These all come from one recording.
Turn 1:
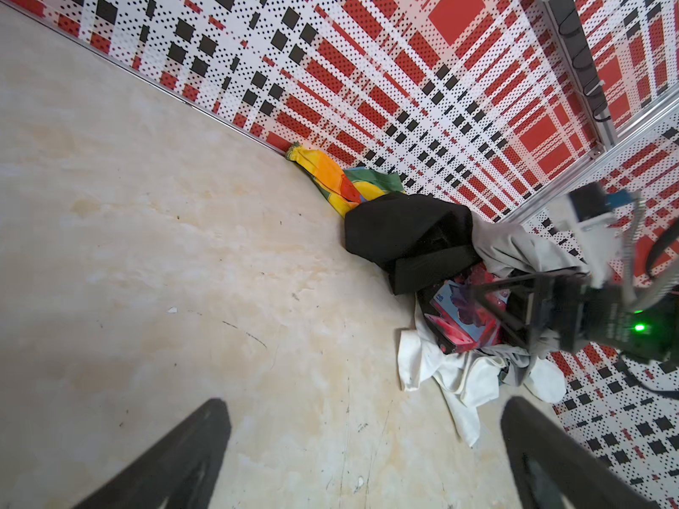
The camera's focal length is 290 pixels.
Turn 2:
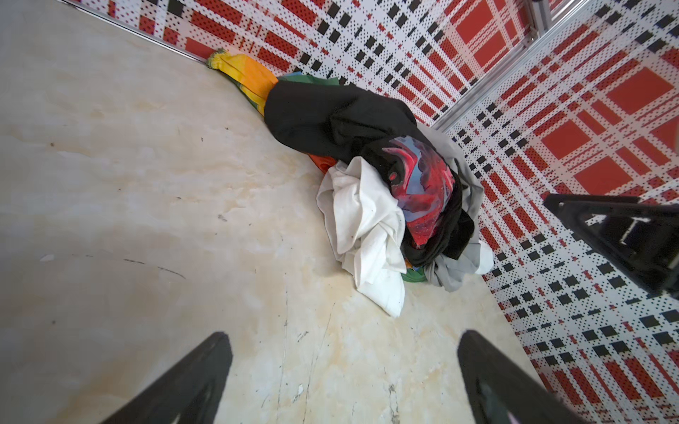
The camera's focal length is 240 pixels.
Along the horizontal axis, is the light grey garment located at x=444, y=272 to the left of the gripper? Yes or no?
no
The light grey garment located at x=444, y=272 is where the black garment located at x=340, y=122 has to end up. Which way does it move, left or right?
right
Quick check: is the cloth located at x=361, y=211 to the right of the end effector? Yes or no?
yes
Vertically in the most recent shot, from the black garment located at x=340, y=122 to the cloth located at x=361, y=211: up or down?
down
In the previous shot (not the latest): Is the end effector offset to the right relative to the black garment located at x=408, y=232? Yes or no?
no
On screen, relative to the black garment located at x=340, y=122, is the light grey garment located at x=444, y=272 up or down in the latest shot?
down
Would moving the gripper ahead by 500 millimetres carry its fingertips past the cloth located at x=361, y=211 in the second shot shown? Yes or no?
yes
